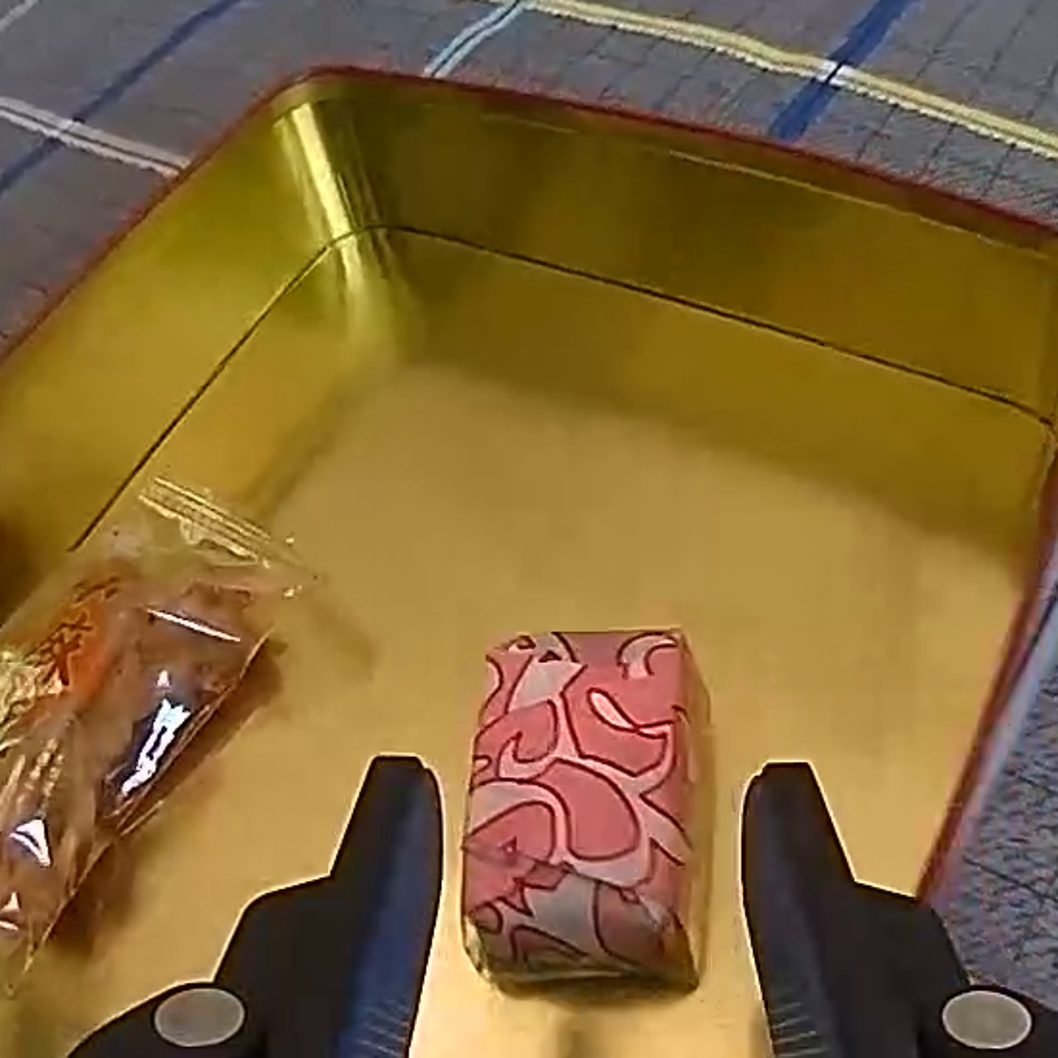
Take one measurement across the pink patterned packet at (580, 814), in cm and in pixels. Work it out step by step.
Physical size ≈ 5.3 cm
Edge pixels: (579, 988), (583, 635)
Size in the image = √((583 − 579)² + (988 − 635)²) = 353 px
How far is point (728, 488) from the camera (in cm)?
22.2
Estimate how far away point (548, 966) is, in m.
0.16
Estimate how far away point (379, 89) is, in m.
0.24
